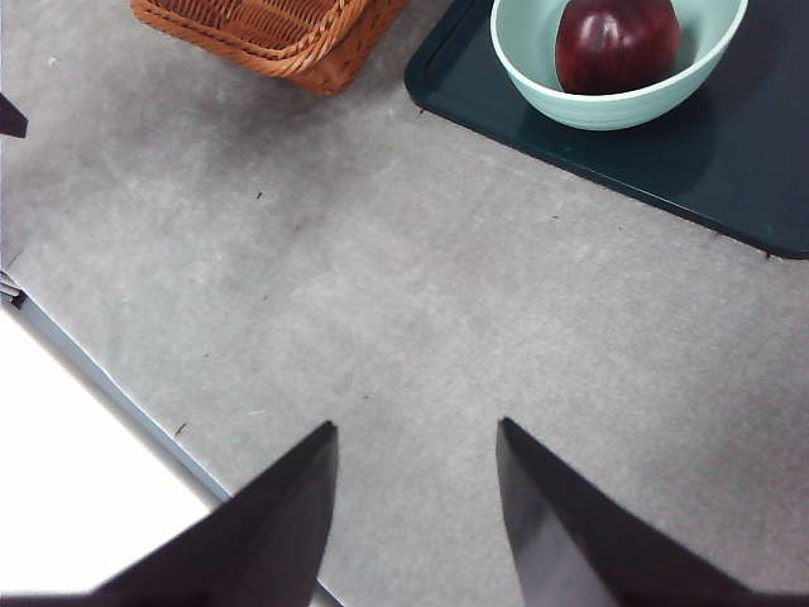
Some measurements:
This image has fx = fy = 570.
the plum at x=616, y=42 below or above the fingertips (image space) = above
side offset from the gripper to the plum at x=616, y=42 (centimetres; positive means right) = 10
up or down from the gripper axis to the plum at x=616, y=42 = up
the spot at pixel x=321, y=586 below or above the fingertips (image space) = below
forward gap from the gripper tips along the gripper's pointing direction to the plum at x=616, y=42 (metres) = 0.20
